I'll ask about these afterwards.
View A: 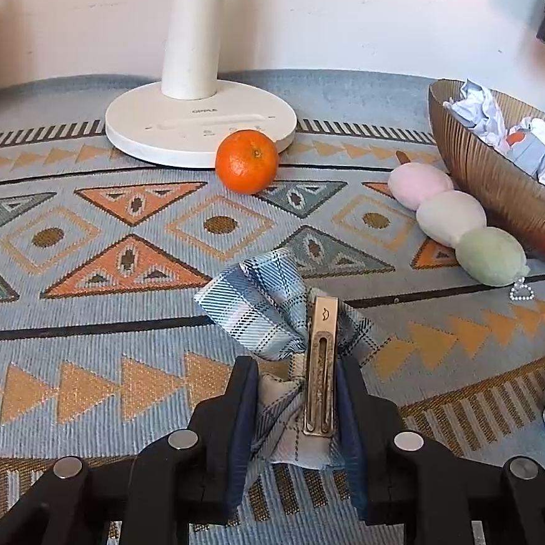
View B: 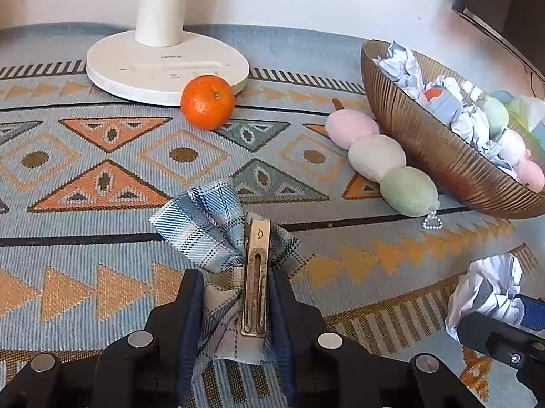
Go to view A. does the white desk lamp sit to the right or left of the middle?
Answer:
Left
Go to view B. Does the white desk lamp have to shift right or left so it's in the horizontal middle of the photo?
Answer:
Right
